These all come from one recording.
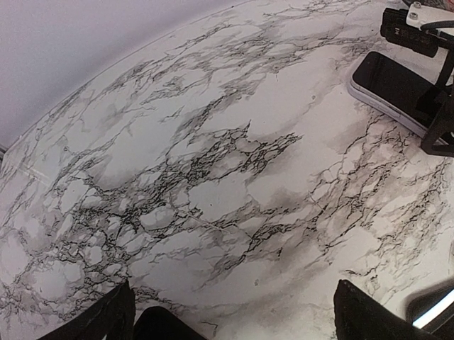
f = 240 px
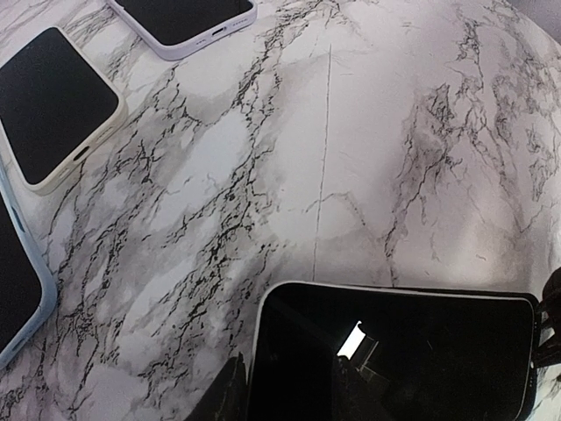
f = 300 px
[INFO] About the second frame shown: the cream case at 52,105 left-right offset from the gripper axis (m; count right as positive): -0.141
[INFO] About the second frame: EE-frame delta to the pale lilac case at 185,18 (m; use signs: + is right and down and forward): (-0.068, -0.141, +0.136)
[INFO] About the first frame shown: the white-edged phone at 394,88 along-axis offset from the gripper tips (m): 0.172
